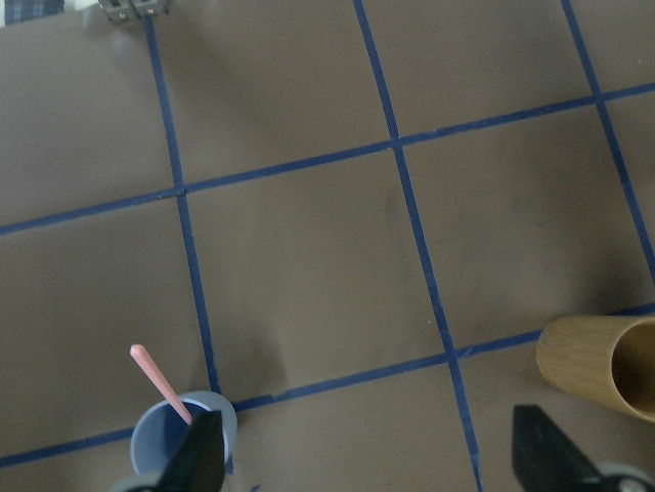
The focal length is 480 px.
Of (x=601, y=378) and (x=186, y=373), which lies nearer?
(x=601, y=378)

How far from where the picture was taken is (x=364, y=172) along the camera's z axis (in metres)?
0.521

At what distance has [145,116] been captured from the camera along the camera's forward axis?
1.730 feet

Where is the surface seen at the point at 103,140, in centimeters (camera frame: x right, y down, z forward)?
(-24.8, -11.6, 52.3)

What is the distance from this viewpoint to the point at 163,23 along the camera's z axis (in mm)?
542

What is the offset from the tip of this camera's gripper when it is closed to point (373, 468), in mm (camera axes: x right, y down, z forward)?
(32, 168, 322)

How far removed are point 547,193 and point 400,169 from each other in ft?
0.530

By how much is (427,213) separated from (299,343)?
0.195m

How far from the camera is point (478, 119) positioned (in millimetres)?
530

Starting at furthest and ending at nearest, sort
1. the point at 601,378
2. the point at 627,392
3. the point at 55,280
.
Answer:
the point at 55,280 > the point at 627,392 > the point at 601,378

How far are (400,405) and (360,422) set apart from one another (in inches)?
1.76

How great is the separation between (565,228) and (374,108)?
24.6cm

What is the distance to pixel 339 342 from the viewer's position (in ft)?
1.631

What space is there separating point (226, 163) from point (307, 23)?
18.7 cm

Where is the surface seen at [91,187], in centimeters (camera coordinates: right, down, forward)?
(-25.9, -6.4, 51.7)

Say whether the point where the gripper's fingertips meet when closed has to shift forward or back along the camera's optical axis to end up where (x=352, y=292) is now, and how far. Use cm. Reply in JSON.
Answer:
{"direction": "forward", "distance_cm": 34.4}

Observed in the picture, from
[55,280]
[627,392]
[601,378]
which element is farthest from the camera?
[55,280]

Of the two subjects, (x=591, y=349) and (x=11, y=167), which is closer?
(x=591, y=349)

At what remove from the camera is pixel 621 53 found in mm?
542

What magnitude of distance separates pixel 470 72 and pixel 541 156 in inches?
4.87

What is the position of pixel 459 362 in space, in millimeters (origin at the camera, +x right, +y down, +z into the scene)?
(135, 121, 496)

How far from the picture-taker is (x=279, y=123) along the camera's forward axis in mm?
528

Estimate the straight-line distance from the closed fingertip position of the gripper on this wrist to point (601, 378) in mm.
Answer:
306

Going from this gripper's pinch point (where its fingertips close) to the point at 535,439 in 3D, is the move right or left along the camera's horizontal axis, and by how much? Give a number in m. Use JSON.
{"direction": "right", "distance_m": 0.045}

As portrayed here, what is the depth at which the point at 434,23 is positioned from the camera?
0.545m

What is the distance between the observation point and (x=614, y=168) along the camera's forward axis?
20.62 inches

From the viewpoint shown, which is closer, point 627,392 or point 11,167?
point 627,392
